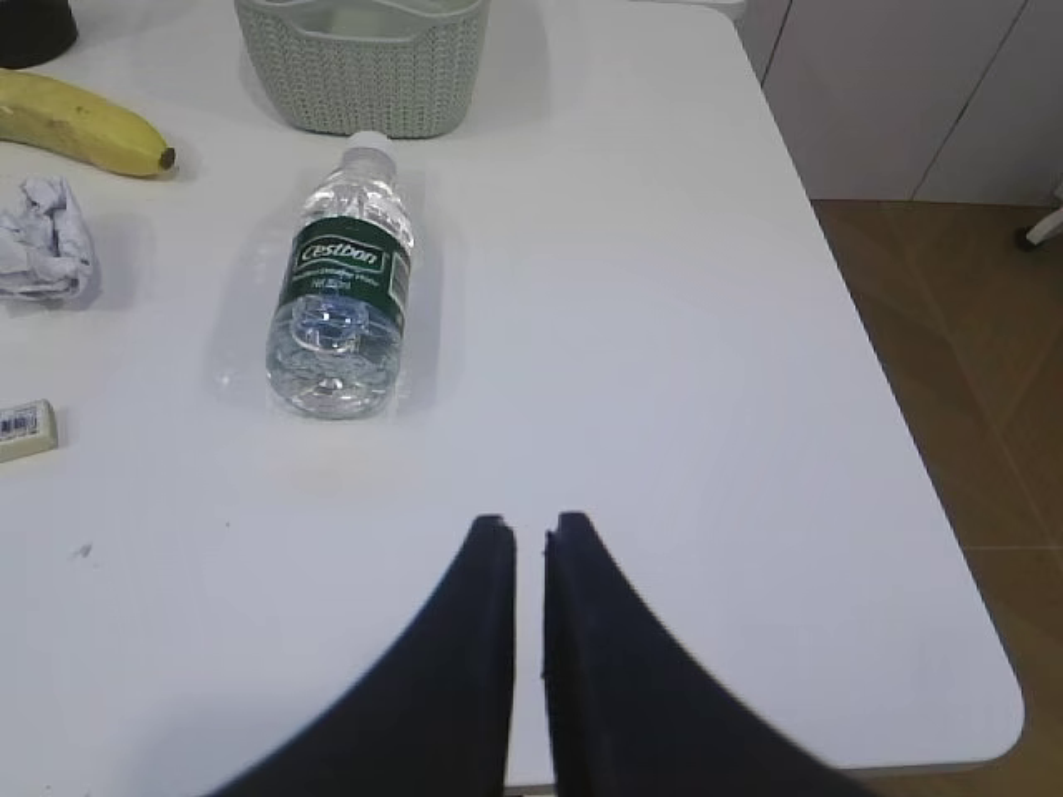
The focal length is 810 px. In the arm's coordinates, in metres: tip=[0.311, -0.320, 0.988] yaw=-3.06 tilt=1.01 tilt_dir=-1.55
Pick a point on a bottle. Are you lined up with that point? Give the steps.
Bottle: pixel (341, 298)
Where the gripper would land, going straight down: (463, 762)
Gap right in the image: about -0.062 m
Gap up in the image: about 0.184 m
Image right, in the arm's axes = (cos(yaw), sin(yaw)) = (cos(-3.06), sin(-3.06)) = (-0.997, -0.082)
Image up, in the arm's axes = (-sin(yaw), cos(yaw)) = (0.082, -0.997)
Move = gap right * image right + gap up * image up = -0.062 * (-0.997, -0.082) + 0.184 * (0.082, -0.997) = (0.077, -0.178) m
Goal = tip + move = (0.311, -0.320) + (0.077, -0.178) = (0.388, -0.498) m
Length of the move = sqrt(0.077^2 + (-0.178)^2) = 0.194 m
Lined up (within 0.02 m)? 0.194 >= 0.02, so no
